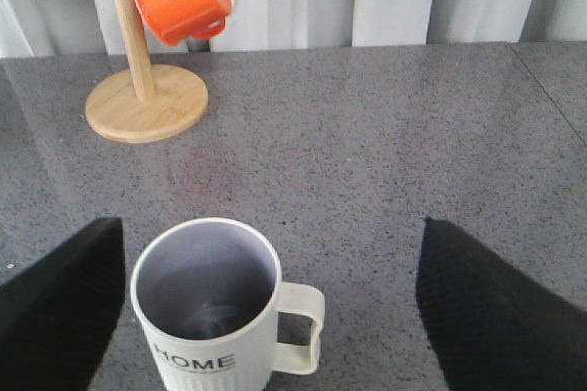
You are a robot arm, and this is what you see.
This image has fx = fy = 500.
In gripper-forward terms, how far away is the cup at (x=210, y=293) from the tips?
0.198m
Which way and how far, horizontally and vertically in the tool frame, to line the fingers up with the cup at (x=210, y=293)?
Left 0.048m, down 0.161m
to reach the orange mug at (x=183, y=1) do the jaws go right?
No
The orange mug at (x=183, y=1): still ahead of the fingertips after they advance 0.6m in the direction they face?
No
